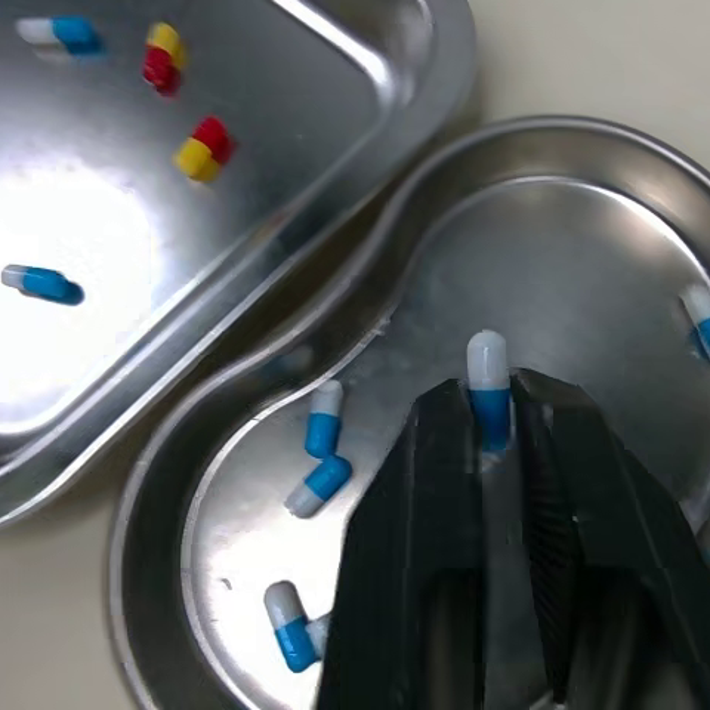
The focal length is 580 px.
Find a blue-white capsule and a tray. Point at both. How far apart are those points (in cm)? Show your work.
Blue-white capsule: pixel (321, 440), depth ≈ 14.3 cm
Tray: pixel (555, 232), depth ≈ 16.0 cm
Offset in the image plane ≈ 8.2 cm
Depth offset = 16.0 - 14.3 = 1.7 cm
Straight-line distance = √(offset in the image plane² + depth offset²) = √(8.2² + 1.7²) = 8.4 cm
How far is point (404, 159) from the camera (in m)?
0.149
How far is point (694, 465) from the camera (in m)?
0.140
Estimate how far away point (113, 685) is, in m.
0.130
